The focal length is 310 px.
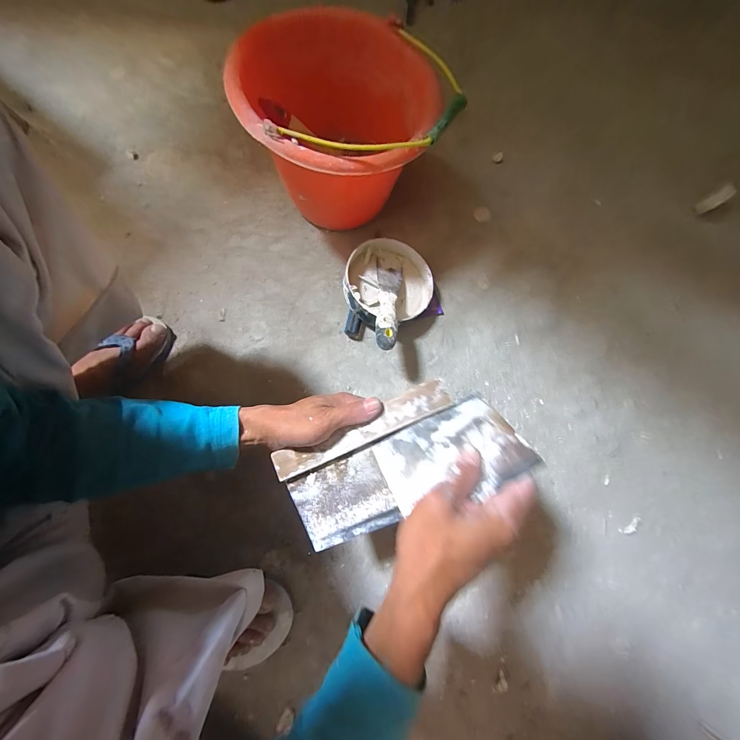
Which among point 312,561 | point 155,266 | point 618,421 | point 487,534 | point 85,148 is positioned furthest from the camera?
point 85,148

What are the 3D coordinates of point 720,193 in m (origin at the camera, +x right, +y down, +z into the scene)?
(0.683, -0.344, 0.612)

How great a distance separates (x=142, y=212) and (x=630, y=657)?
109.1 centimetres

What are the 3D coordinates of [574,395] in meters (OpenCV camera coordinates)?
(0.339, 0.043, 0.519)

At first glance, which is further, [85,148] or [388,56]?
[85,148]

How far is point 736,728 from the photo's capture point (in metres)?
0.432

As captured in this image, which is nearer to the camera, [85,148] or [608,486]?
[608,486]

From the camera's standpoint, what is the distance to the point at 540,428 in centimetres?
50.7

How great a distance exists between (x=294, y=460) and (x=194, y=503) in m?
0.251

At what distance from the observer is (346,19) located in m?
0.452

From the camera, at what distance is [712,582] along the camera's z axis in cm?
47.7

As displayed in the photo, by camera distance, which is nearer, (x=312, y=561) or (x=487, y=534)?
(x=487, y=534)

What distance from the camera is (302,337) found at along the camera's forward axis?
541 millimetres

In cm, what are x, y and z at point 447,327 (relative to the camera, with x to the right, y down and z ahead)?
(13.6, -7.5, 55.0)

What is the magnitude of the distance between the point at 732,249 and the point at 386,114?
71.7 centimetres

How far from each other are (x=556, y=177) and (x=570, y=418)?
492 millimetres

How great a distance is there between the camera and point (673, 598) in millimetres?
467

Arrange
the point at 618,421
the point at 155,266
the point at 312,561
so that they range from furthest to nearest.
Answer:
1. the point at 155,266
2. the point at 618,421
3. the point at 312,561

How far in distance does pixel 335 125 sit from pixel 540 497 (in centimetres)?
68.4

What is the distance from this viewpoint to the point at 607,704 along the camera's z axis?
42.9cm

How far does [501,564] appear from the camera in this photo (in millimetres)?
450

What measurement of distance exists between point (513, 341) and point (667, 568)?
409 millimetres

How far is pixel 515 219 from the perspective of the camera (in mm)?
618
